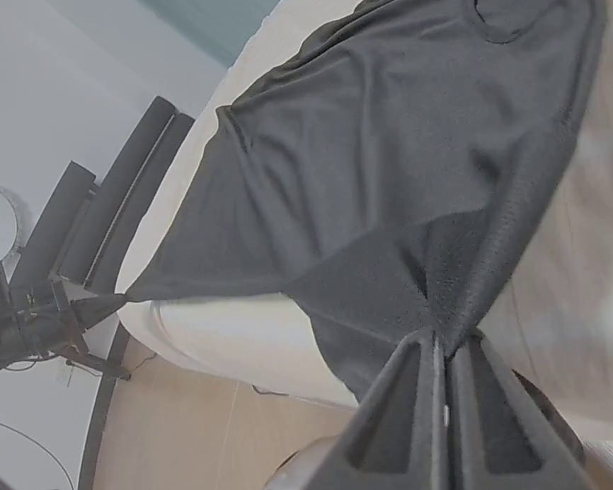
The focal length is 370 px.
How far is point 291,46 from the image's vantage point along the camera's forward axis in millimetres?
618

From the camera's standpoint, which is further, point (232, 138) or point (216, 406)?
point (216, 406)

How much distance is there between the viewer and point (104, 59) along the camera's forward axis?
82.63 inches

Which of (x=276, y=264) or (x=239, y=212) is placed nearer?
(x=276, y=264)

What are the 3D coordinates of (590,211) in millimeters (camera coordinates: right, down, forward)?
(113, -8, 119)

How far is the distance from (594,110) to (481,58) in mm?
94

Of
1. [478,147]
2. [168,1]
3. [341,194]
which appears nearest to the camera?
[478,147]

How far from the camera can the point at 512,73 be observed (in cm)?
16.8

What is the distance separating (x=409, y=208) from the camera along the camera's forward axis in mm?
202

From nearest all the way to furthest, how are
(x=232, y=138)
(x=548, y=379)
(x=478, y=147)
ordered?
(x=548, y=379) → (x=478, y=147) → (x=232, y=138)

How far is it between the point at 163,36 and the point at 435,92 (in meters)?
2.605

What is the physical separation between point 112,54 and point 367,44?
240.3 centimetres

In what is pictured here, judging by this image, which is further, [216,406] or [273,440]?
[216,406]

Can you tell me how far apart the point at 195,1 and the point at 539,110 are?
253.5 cm

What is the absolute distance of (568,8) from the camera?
5.64 inches

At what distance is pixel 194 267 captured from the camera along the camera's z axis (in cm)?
41.8

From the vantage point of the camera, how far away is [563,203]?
130mm

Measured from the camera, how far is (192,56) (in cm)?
236.3

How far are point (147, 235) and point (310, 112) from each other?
54.6 cm

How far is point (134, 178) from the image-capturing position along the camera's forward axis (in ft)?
7.118

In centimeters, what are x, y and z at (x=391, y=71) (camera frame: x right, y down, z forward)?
(6.4, -14.1, 27.4)

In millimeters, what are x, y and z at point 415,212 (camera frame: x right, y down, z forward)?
(59, -17, 198)

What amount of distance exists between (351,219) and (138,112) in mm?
2426
